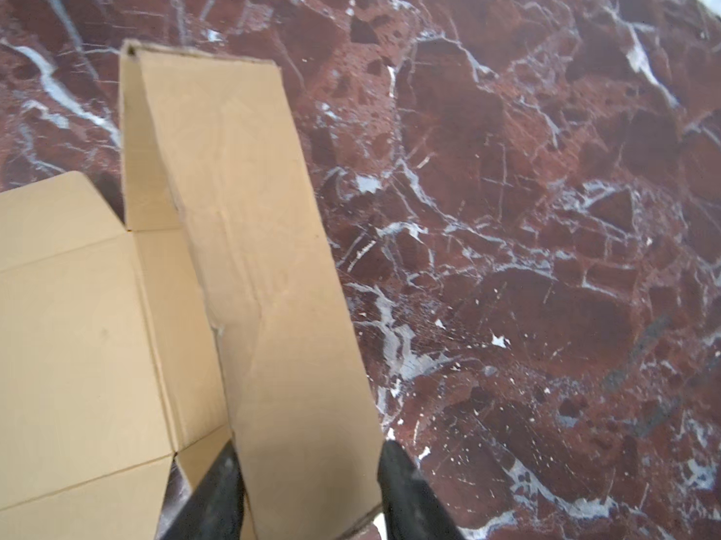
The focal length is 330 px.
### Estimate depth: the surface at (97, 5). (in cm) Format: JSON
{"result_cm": 23.6}

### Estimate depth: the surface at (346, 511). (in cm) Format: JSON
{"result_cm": 9.4}

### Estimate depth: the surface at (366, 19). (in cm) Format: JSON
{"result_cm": 29.4}

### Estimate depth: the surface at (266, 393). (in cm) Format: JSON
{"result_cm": 8.8}

